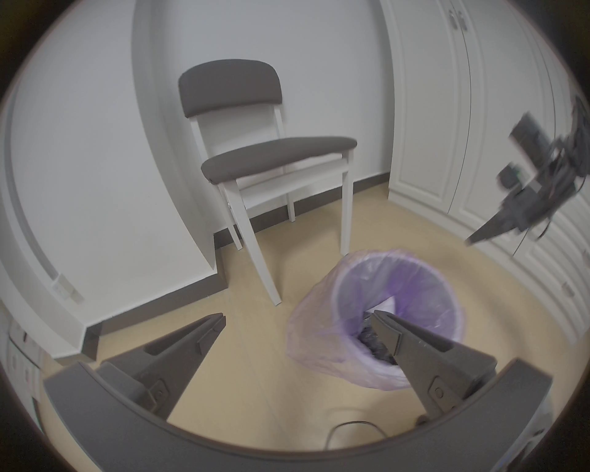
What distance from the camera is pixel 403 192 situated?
810mm

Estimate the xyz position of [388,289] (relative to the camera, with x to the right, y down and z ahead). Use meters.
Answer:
(0.220, 0.122, 0.329)

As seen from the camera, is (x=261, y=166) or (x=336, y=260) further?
(x=336, y=260)

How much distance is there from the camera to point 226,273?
641 millimetres

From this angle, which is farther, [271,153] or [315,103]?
[315,103]

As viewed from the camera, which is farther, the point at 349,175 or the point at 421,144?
the point at 421,144

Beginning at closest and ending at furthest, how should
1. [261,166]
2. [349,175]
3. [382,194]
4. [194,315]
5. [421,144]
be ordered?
[261,166]
[349,175]
[194,315]
[421,144]
[382,194]

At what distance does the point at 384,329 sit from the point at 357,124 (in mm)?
1077

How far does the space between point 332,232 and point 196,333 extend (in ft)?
2.427

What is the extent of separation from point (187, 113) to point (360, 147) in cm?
95.2

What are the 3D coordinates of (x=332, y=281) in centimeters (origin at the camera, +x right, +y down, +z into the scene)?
(6.9, 7.9, 27.7)

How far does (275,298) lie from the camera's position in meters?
0.477

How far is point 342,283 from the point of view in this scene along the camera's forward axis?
0.865 feet

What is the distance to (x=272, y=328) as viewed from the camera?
43.9 centimetres

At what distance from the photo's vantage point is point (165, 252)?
0.406 m

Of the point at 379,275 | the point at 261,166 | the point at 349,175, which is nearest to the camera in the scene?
the point at 261,166

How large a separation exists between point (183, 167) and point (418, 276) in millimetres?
827

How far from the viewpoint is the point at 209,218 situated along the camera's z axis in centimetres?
68.9

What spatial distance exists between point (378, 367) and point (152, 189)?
0.575 metres

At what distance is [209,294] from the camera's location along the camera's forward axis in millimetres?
548

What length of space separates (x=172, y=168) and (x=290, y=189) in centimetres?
42.4

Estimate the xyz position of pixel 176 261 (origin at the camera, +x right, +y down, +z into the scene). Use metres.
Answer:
(-0.377, 0.077, 0.436)

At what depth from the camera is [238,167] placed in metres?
0.238
